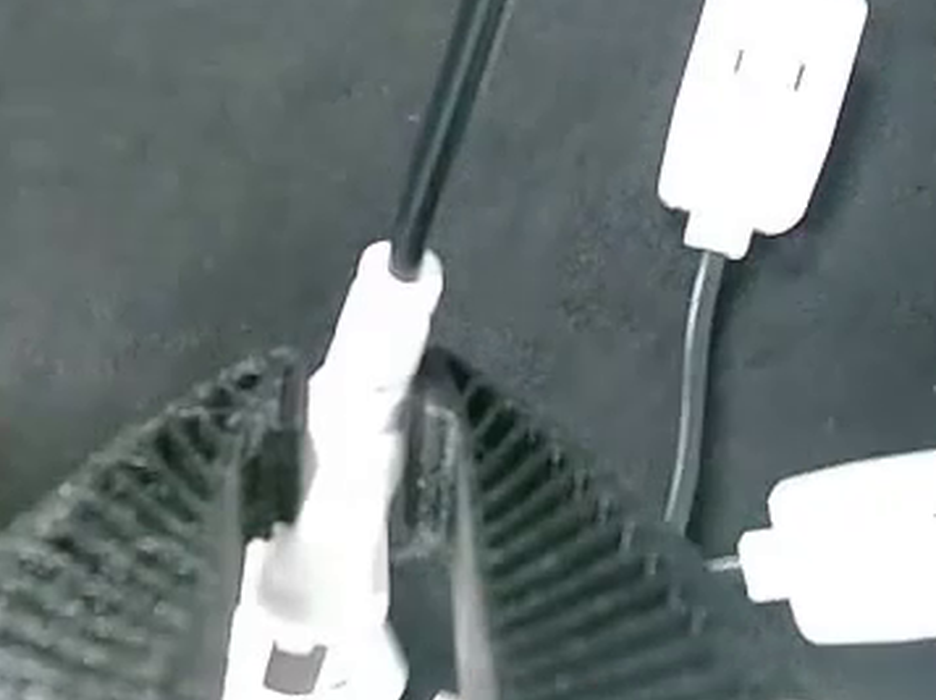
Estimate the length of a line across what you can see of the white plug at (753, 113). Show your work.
Physical size ≈ 3.0 cm
Opposite edges: (679, 92), (833, 136)
Size in pixels = √((833 - 679)² + (136 - 92)²) = 160 px
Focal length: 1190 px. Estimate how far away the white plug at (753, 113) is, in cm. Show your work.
Depth = focal length · physical size / size in pixels = 1190 · 3.0 / 160 = 22.3 cm
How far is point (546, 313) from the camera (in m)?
0.25
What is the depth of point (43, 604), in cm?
8.9
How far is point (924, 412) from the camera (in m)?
0.23
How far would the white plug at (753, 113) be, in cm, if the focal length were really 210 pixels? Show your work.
Depth = focal length · physical size / size in pixels = 210 · 3.0 / 160 = 3.9 cm
